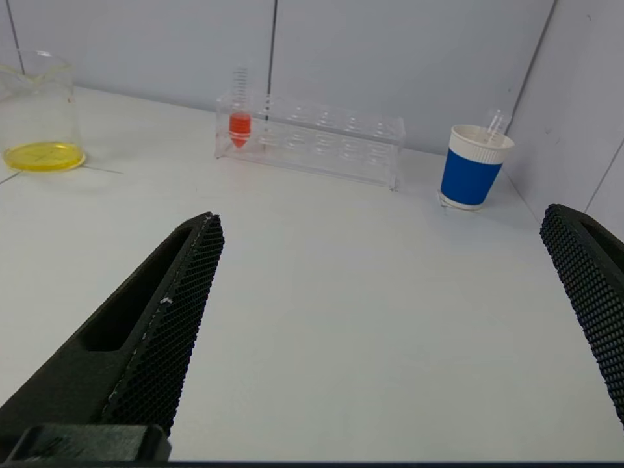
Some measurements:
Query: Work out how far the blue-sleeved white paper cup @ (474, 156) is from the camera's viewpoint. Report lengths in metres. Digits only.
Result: 0.497
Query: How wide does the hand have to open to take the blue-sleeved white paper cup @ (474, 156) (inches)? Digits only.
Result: 2.4
